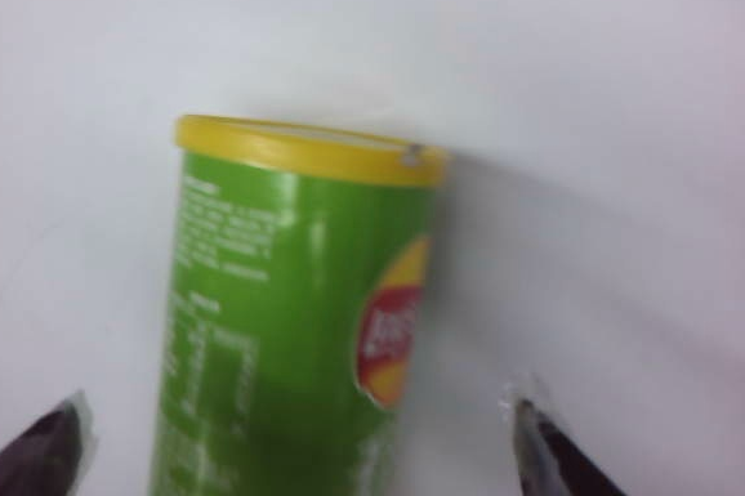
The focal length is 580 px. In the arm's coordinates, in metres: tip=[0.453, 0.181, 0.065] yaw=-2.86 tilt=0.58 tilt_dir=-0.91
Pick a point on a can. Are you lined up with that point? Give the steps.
Can: pixel (288, 317)
Where the gripper would land: (333, 357)
Gap right in the image ≈ -0.010 m
Gap up in the image ≈ 0.008 m
Image right, in the arm's axes = (cos(yaw), sin(yaw)) = (cos(-2.86), sin(-2.86)) = (-0.961, -0.278)
Image up, in the arm's axes = (-sin(yaw), cos(yaw)) = (0.278, -0.961)
Move = gap right · image right + gap up · image up = -0.010 · (-0.961, -0.278) + 0.008 · (0.278, -0.961) = (0.012, -0.005) m
Goal = tip + move = (0.453, 0.181) + (0.012, -0.005) = (0.465, 0.176) m
Length of the move = √(0.012² + (-0.005)²) = 0.013 m
Lined up (within 0.02 m)? 0.013 < 0.02, so yes
